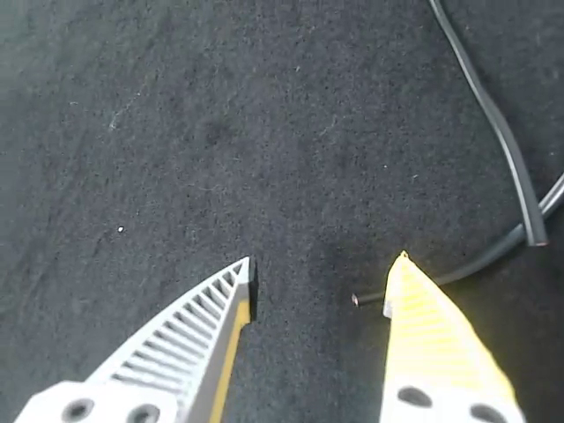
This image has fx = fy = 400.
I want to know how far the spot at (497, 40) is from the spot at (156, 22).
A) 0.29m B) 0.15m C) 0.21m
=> B)
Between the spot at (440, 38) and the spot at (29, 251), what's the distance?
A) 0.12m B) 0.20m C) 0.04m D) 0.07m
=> B)
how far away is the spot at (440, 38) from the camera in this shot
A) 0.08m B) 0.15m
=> B)
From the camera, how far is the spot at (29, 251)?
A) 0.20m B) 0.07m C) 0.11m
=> A)
